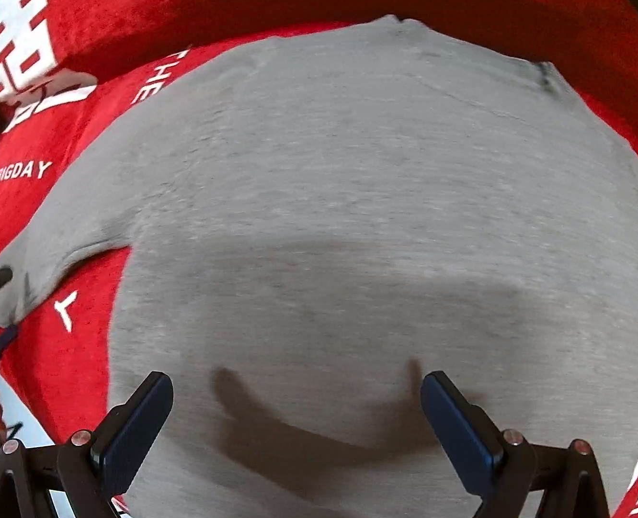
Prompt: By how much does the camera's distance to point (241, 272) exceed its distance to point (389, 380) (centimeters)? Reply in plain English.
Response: Taking point (389, 380) as the reference, point (241, 272) is farther away by 2.2 cm.

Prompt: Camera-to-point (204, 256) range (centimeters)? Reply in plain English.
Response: The distance between the lens and point (204, 256) is 15.1 cm.

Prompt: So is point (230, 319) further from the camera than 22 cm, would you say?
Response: no

